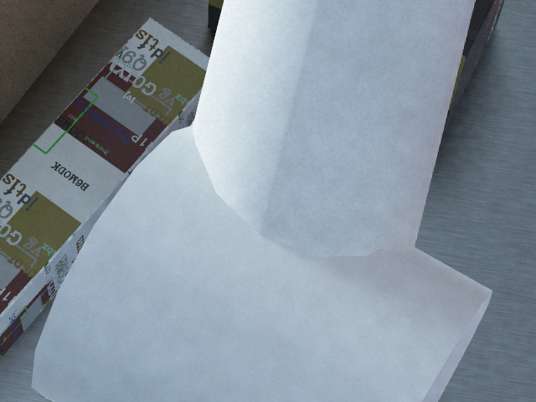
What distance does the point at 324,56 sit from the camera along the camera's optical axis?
39.4 cm

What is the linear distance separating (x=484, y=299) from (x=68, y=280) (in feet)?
0.321

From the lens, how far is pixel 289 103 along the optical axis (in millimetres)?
395

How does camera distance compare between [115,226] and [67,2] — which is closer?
[115,226]

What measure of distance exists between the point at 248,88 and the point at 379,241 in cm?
4.8

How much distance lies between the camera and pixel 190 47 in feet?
2.612

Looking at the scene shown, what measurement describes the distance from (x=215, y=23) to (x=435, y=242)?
0.506ft

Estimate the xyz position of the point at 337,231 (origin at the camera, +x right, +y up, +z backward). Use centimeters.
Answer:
(1.6, -0.7, -39.5)

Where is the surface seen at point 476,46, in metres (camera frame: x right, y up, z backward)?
(0.097, 0.072, -0.794)

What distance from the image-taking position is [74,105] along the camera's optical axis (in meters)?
0.781

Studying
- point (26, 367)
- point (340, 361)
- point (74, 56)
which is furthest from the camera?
point (74, 56)

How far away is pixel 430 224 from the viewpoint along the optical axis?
0.807 m

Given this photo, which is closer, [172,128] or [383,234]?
[383,234]

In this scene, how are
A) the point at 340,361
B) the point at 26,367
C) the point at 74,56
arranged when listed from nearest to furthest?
the point at 340,361
the point at 26,367
the point at 74,56

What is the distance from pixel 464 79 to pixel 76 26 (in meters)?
0.193

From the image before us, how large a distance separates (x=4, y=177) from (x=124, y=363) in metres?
0.383

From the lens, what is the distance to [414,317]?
38.8 cm

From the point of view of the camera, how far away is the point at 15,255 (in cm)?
74.8

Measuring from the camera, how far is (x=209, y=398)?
38.7 centimetres

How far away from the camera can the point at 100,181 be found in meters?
0.765

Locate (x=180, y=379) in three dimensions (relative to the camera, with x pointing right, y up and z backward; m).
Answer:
(-0.020, -0.041, -0.389)

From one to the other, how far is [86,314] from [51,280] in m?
0.376
